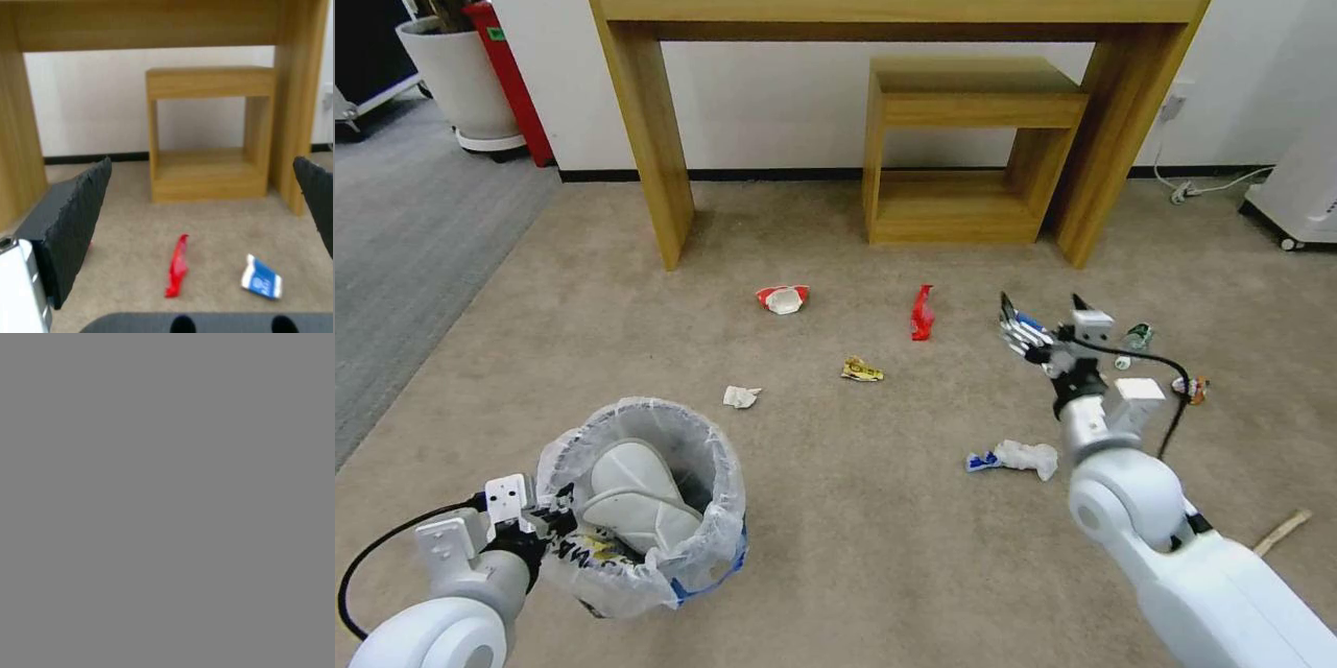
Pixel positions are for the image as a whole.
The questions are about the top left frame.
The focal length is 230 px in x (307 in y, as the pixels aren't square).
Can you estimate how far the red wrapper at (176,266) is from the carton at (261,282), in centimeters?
Roughly 27.0 cm.
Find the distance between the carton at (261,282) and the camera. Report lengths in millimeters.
Roughly 646 mm.
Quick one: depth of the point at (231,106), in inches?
Roughly 56.9 in.
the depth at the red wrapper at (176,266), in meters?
Roughly 0.732 m.
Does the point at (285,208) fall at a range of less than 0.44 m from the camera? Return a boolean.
False
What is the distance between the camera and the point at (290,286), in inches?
Roughly 26.1 in.
